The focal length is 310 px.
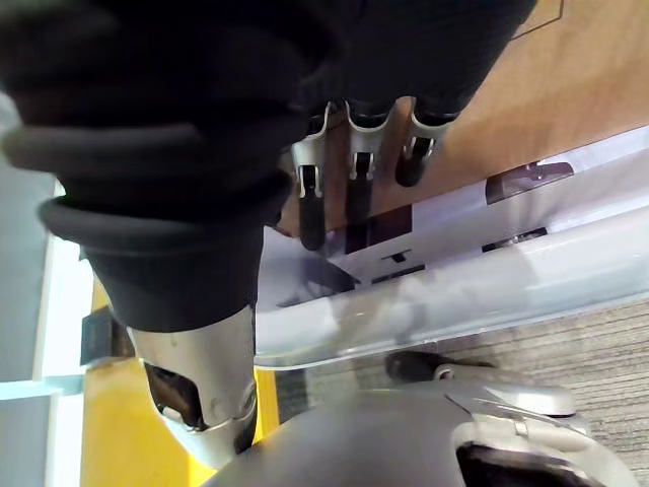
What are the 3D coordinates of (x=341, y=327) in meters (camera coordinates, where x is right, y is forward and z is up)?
(0.014, 0.170, -0.040)

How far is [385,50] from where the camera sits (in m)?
0.06

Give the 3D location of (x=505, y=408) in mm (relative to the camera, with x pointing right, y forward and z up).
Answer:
(94, 152, -76)

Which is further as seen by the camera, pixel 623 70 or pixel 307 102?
pixel 623 70

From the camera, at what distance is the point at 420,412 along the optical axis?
122 mm

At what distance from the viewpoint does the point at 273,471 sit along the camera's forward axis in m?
0.09

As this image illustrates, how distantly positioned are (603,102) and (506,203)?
2.35 inches

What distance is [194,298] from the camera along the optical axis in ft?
0.22

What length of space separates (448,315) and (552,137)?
0.10 m

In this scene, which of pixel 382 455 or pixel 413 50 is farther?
pixel 382 455

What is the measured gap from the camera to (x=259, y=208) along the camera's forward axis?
6.1 centimetres

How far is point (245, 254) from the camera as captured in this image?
0.225ft

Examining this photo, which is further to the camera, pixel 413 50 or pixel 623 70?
pixel 623 70

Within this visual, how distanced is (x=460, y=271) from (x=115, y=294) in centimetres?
15.0

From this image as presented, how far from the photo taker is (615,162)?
0.15m

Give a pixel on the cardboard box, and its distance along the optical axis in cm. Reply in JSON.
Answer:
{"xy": [588, 71], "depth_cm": 12.9}

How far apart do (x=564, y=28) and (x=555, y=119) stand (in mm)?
43

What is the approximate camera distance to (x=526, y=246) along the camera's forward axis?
147mm
